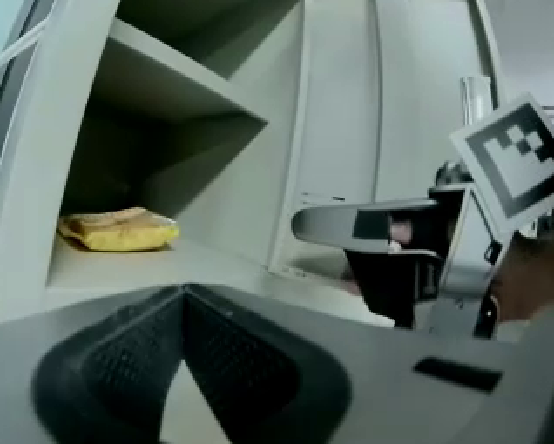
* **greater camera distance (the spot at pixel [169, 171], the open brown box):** open brown box not visible
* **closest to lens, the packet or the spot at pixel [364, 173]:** the packet
